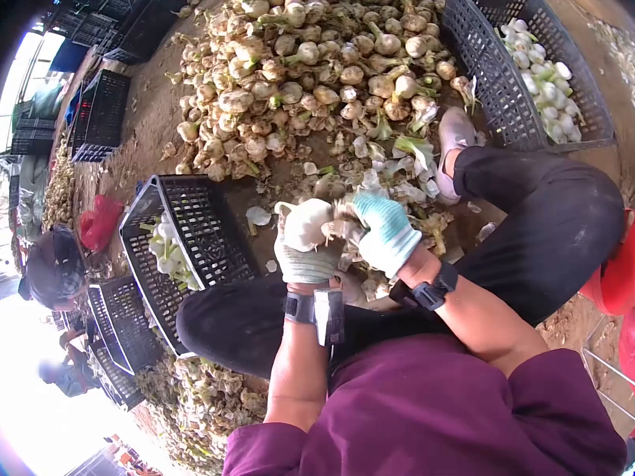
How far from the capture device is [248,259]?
2.278 feet

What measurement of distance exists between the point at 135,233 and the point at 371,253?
742 millimetres

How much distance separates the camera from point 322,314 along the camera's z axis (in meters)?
0.275

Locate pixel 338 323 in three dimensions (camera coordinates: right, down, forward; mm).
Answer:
(24, 101, 275)

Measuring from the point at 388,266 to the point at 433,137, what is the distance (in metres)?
0.438

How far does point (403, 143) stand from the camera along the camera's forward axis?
20.46 inches

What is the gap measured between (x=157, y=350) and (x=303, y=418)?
44.51 inches

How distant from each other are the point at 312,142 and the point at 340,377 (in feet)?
1.789

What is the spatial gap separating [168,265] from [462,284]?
0.741 m

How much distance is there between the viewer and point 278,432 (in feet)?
0.646

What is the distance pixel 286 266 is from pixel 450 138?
0.441 metres

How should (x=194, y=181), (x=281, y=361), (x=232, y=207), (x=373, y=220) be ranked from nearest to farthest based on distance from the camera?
(x=373, y=220) → (x=281, y=361) → (x=194, y=181) → (x=232, y=207)

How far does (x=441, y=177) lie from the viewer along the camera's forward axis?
47.4 cm

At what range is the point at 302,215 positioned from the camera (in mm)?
287

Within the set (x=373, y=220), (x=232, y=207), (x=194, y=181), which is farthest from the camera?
(x=232, y=207)

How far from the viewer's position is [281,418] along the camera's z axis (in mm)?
235

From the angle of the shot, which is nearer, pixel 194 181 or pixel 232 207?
pixel 194 181

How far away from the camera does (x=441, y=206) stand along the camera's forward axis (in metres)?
0.553

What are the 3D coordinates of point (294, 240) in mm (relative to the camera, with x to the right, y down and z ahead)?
(-27, 3, 294)

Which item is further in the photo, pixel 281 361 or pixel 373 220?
pixel 281 361

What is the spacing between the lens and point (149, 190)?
0.538m

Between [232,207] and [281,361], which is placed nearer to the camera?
[281,361]

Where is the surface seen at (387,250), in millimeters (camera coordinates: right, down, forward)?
(74, 14, 252)
